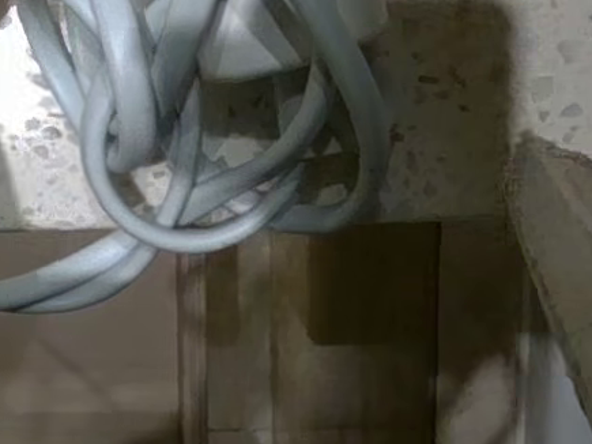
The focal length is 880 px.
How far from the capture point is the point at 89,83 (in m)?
0.161

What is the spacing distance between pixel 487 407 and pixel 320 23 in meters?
0.392

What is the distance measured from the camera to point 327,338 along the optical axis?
28.06 inches

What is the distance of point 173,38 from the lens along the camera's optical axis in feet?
0.453

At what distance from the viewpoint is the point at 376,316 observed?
583mm

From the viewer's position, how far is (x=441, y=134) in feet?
0.601

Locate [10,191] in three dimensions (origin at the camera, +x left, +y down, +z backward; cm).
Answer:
(5.8, -0.6, -17.1)

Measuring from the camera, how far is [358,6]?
0.482 feet

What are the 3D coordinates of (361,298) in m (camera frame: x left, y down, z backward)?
(-0.040, 0.051, -0.617)

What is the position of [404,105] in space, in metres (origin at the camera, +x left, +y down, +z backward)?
(-0.020, -0.023, -0.182)

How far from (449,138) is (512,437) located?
0.344m

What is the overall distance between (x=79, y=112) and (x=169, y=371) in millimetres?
637

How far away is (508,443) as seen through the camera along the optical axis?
1.615ft

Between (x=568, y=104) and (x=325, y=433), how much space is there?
1.915 feet

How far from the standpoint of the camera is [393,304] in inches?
21.76

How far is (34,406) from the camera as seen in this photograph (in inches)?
29.86
